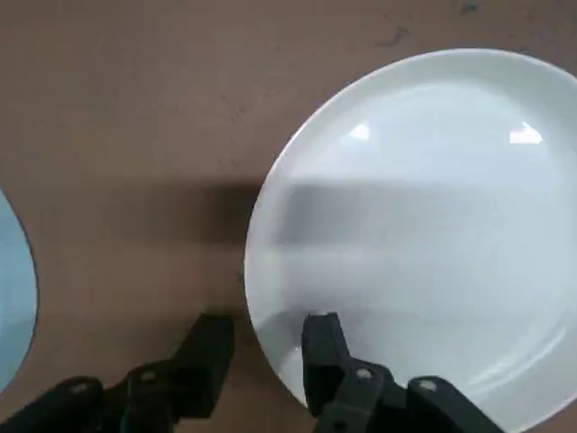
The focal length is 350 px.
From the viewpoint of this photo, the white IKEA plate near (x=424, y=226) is 164 millimetres away.
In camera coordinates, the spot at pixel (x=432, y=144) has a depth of 156 millimetres.
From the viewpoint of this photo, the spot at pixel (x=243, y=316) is 171 millimetres away.
